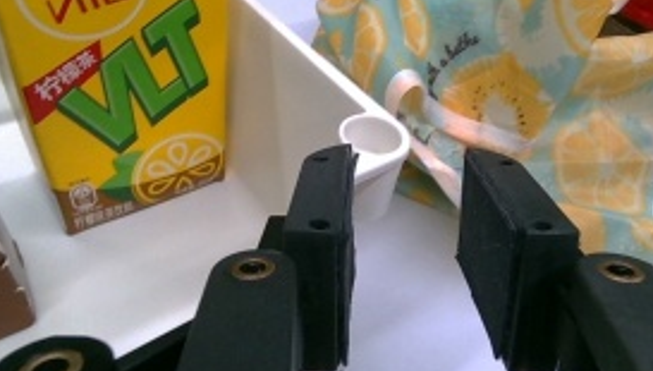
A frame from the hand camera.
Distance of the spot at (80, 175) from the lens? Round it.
Close to 0.18 m.
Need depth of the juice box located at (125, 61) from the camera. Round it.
Estimated at 0.16 m.
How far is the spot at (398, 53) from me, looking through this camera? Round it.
The depth is 0.17 m.
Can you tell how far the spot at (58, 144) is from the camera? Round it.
Roughly 0.17 m from the viewpoint.
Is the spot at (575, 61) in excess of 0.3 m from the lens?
no
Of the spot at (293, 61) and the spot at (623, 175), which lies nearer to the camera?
The nearer one is the spot at (293, 61).
